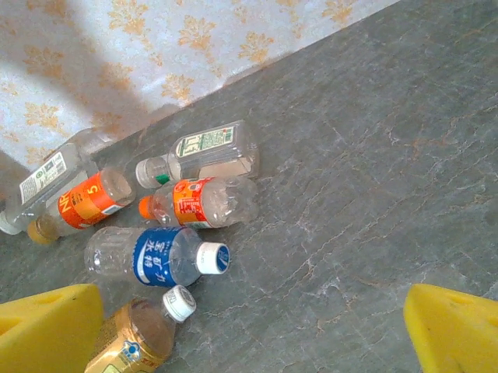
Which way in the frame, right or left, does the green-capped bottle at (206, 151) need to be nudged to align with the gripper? right
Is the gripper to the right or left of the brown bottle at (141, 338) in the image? right
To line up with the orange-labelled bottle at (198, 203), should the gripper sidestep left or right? left
